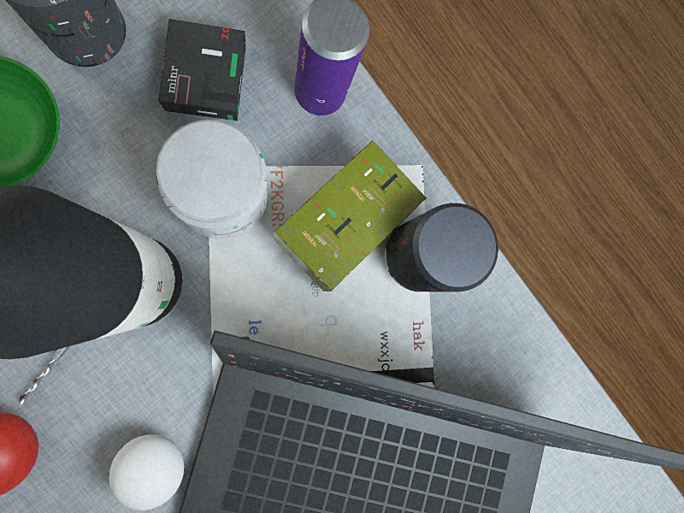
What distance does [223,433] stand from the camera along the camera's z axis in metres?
0.474

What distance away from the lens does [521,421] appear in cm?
30.7

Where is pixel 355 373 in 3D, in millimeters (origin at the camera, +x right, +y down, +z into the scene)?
(8, 68, 295)

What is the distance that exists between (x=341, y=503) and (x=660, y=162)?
63.64 inches

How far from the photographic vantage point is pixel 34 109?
0.479 metres

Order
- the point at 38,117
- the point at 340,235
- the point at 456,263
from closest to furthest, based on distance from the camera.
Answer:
1. the point at 456,263
2. the point at 340,235
3. the point at 38,117

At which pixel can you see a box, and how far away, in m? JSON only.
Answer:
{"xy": [348, 217], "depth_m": 0.449}

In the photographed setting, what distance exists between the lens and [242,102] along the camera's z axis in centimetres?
51.3

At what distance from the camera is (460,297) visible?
0.530 meters

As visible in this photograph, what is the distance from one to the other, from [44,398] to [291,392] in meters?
0.227

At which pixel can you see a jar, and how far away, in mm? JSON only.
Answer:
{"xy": [213, 179], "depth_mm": 395}

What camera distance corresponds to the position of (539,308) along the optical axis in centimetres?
54.2

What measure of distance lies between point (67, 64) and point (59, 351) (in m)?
0.274

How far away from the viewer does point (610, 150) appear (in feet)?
5.249

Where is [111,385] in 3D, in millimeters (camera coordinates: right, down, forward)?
(-216, 121, 477)

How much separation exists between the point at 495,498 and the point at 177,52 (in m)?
0.530

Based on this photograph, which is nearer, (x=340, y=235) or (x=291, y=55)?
(x=340, y=235)

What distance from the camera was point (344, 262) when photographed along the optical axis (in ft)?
1.462

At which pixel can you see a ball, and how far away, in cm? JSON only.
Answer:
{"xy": [146, 472], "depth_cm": 42.0}

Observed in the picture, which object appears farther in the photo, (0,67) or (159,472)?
(0,67)
